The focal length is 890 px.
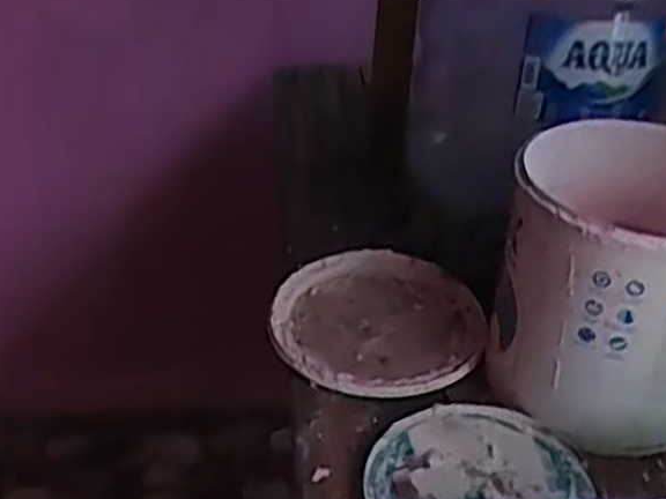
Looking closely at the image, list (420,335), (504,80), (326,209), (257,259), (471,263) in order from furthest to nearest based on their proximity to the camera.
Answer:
(257,259) > (326,209) > (504,80) > (471,263) > (420,335)

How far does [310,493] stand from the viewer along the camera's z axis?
57.8cm

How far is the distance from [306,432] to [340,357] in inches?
2.99

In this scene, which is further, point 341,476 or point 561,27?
point 561,27

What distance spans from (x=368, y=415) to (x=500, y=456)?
10.0cm

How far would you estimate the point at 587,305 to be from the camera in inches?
22.40

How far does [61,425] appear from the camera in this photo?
4.430 feet

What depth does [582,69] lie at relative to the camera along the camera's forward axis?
0.74 m

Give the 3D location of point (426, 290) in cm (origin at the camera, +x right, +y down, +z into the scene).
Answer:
(8.0, 3.5, 76.1)

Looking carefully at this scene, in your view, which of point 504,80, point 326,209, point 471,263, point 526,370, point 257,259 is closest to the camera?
point 526,370

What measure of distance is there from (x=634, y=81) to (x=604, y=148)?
0.12 metres

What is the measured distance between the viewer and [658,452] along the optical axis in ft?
2.05

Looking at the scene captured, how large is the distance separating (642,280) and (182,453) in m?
1.02

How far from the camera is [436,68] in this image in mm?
876

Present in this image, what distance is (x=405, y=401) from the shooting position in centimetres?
65.0

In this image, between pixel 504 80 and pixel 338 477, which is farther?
pixel 504 80

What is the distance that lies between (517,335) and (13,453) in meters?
0.98

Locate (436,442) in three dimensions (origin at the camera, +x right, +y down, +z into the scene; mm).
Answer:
(72, 135, 613)

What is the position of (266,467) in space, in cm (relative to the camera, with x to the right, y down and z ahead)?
(-11.3, 37.1, 150.3)

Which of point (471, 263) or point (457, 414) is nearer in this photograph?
point (457, 414)

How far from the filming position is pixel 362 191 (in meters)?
1.05

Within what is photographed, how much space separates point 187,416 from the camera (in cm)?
138.3

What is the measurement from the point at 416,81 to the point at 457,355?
0.32 meters
